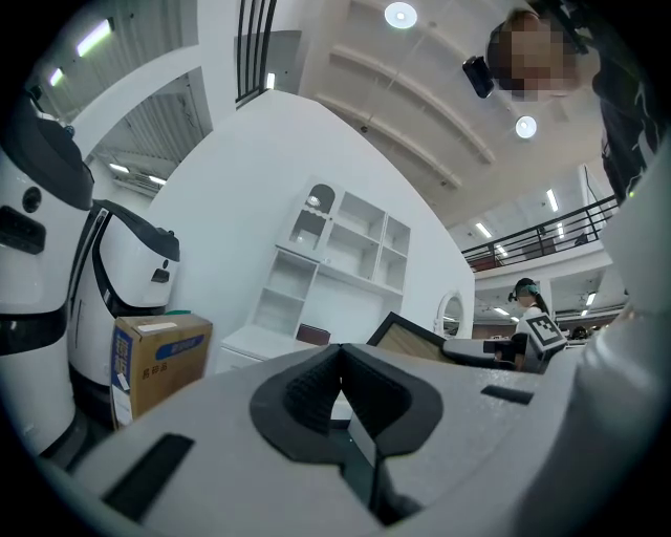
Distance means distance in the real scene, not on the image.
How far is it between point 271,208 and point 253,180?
34.8 centimetres

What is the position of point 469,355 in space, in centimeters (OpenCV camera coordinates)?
(18.4, 12.3, 16.5)

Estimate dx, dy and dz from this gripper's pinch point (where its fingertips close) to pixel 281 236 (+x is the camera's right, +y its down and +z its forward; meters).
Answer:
(-0.355, -0.246, 0.853)

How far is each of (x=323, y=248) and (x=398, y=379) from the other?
1.001 meters

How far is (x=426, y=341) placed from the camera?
0.225 meters

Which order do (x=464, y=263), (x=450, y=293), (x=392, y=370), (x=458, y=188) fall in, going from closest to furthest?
1. (x=392, y=370)
2. (x=450, y=293)
3. (x=464, y=263)
4. (x=458, y=188)

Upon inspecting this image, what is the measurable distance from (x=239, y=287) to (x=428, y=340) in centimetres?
118.5

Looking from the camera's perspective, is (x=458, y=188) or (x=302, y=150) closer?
(x=302, y=150)

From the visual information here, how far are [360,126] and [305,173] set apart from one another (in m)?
3.620

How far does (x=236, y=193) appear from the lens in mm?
1177

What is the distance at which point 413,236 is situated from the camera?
5.609 ft

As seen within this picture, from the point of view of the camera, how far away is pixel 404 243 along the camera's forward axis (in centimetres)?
138.4

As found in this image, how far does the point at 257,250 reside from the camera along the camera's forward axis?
1143 millimetres

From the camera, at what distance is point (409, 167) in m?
4.177

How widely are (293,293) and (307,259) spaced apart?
1.076ft

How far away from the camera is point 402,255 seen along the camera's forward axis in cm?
127.5

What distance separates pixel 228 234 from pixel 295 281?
0.658m

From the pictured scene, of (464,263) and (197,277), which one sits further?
(464,263)

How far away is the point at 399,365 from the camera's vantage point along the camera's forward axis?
0.250 ft

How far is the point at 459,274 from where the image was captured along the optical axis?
1.920m

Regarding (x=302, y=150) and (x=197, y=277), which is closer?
(x=197, y=277)

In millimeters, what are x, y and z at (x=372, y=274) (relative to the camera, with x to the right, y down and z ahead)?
(268, 54, 1157)

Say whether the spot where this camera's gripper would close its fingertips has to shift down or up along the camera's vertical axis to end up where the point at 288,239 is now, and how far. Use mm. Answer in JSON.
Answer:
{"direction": "up", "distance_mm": 227}

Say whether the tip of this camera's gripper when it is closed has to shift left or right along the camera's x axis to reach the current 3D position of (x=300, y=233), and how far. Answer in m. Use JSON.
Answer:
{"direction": "left", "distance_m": 0.246}

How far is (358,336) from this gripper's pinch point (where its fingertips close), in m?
1.281

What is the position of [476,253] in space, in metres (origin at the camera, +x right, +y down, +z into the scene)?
(4.082, -0.400, 3.741)

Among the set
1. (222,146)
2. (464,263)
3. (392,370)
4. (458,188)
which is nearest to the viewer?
(392,370)
